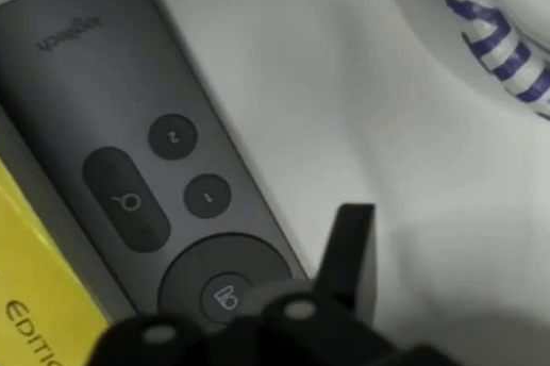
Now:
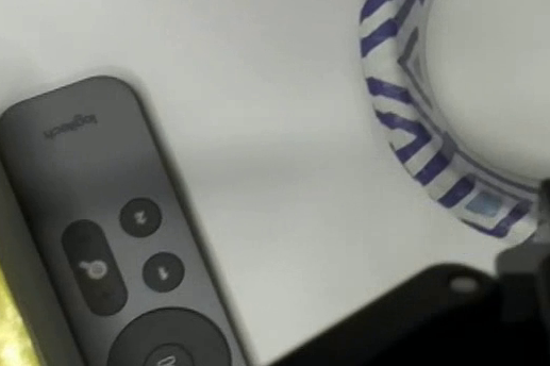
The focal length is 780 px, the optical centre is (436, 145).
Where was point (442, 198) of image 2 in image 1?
[521, 93]
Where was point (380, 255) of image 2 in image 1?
[433, 148]
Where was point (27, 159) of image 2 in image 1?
[22, 79]
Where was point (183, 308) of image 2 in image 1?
[234, 232]
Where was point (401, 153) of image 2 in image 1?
[477, 46]
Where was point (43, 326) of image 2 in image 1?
[97, 283]
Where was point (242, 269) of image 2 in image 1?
[288, 180]
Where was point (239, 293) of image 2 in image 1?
[289, 205]
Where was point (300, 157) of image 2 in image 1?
[341, 47]
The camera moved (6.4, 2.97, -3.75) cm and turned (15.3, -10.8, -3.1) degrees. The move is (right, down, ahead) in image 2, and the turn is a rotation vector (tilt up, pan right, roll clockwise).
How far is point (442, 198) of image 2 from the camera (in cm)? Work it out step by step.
Same point in image 1: (521, 93)
Lens distortion: small
With the camera's turn undone = (521, 93) rotated by (-15.3, 10.8, 3.1) degrees = (676, 315)
Shift in x = 676 - 442 = 234 px
Pixels from centre = 676 - 436 = 240 px
Depth = (focal length * move right - pixels from centre * move ahead) / shift = (780 * 6.4 - 240 * (-3.75)) / 234 = (4992 - (-900)) / 234 = 5892 / 234 = 25.2 cm
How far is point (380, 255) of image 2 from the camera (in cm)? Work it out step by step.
Same point in image 1: (433, 148)
Lens distortion: small
With the camera's turn undone = (433, 148) rotated by (-15.3, 10.8, 3.1) degrees = (579, 368)
Shift in x = 579 - 380 = 199 px
Pixels from centre = 579 - 436 = 143 px
Depth = (focal length * move right - pixels from centre * move ahead) / shift = (780 * 6.4 - 143 * (-3.75)) / 199 = (4992 - (-536.25)) / 199 = 5528.25 / 199 = 27.8 cm
